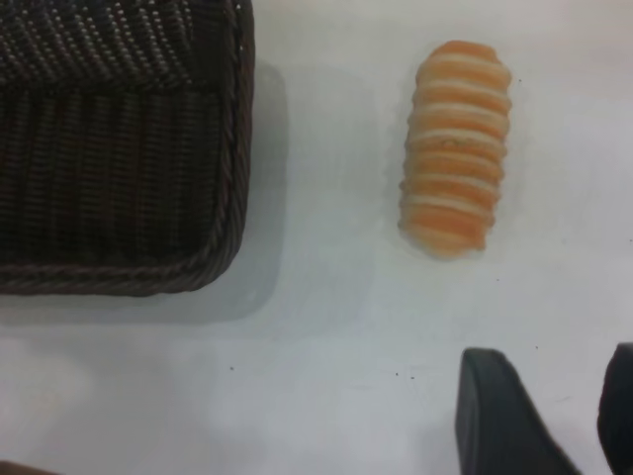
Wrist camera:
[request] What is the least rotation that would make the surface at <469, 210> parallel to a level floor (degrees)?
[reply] 22
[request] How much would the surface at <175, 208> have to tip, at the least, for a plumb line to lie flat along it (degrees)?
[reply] 88
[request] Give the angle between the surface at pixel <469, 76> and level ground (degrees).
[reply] 10
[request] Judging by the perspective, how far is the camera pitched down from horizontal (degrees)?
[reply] 71
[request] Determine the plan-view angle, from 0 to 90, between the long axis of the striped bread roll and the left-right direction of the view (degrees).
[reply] 80
